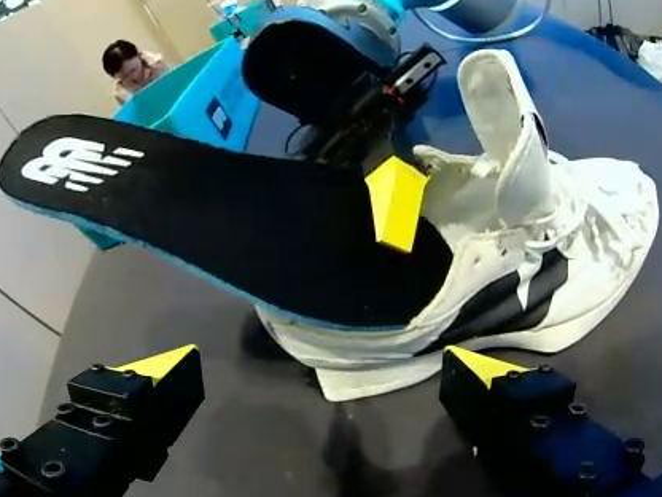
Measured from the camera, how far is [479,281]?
142mm

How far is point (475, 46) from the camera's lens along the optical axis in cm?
45.2

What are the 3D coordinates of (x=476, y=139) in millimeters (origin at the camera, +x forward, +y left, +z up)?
(323, -157, 114)

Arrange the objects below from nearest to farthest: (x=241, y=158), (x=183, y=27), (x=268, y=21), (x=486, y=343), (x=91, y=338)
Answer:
1. (x=241, y=158)
2. (x=268, y=21)
3. (x=486, y=343)
4. (x=91, y=338)
5. (x=183, y=27)

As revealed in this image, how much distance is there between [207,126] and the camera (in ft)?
1.34

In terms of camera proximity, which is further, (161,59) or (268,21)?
(161,59)

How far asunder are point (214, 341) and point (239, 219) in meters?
0.21

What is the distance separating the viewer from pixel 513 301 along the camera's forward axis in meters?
0.15

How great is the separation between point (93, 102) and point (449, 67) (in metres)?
2.41

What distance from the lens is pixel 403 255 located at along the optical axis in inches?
6.28

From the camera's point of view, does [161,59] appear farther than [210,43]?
No

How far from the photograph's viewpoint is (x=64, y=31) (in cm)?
140.1

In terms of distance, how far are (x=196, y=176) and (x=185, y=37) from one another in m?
2.78

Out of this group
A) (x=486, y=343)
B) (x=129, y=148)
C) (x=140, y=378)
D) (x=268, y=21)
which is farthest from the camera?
(x=486, y=343)

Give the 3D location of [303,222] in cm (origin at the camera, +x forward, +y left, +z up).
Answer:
(13.5, 1.1, 1.1)

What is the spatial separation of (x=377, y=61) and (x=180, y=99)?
0.926 feet

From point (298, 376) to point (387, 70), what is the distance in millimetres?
224

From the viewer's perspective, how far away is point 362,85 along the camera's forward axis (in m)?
0.19

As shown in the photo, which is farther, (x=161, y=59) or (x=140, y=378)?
(x=161, y=59)

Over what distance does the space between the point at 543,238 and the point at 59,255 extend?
2068mm

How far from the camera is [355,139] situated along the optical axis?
194mm

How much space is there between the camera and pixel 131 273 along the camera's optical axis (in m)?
0.42

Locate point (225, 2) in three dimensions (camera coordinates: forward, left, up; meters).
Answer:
(1.487, 0.607, 1.405)
